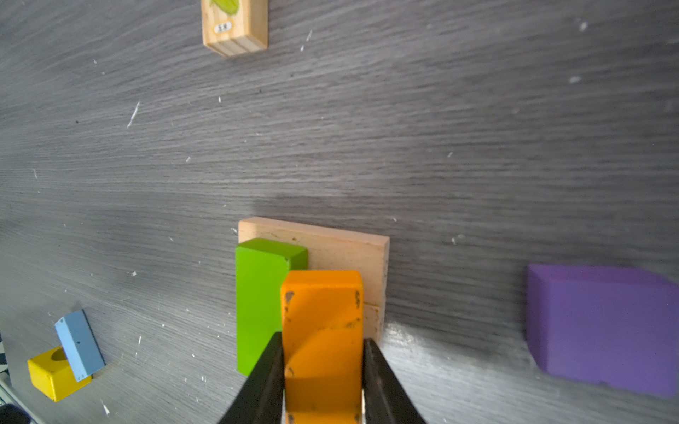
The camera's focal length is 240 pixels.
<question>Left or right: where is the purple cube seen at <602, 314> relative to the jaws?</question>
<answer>right</answer>
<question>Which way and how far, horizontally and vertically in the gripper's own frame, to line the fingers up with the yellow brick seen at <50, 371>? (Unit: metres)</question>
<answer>0.269 to the left, then 0.147 down</answer>
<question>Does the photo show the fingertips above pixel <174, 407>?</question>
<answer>yes</answer>
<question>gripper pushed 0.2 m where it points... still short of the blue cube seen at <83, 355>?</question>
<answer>no</answer>
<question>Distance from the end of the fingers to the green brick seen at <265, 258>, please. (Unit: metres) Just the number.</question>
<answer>0.041</answer>
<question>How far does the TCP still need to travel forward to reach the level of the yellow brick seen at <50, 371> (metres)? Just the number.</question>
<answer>0.084</answer>
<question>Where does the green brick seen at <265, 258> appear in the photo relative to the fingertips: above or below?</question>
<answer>above</answer>
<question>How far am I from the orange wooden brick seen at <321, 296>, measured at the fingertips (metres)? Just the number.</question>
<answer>0.028</answer>
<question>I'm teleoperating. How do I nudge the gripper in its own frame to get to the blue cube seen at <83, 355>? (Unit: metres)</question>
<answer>0.235 to the left, then 0.133 down, then 0.090 forward</answer>
